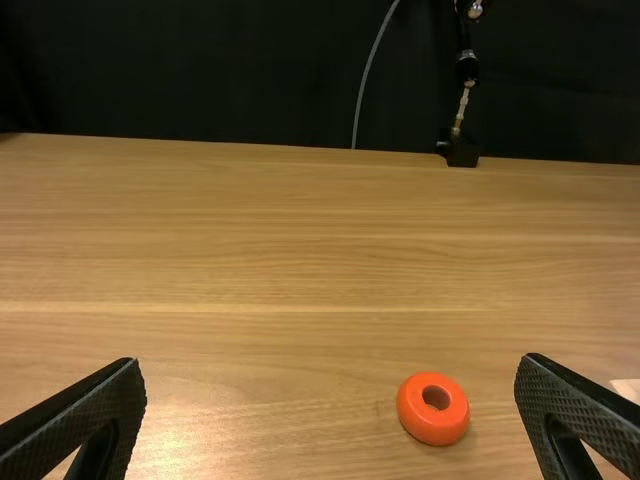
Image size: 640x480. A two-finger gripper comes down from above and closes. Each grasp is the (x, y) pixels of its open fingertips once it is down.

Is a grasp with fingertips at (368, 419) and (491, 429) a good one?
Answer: Yes

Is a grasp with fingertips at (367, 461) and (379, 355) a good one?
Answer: No

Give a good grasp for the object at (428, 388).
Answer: [[381, 388], [481, 443]]

